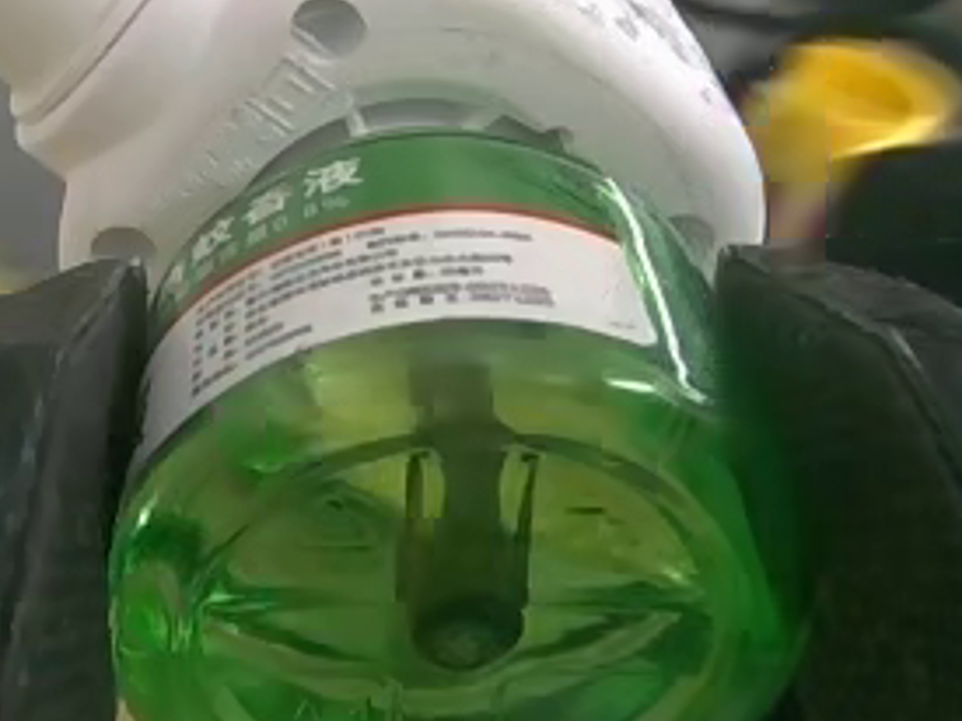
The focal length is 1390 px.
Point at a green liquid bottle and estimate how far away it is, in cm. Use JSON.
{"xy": [449, 600], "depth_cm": 7.9}
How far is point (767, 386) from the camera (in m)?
0.085
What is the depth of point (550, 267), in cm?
8.1
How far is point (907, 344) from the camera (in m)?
0.075
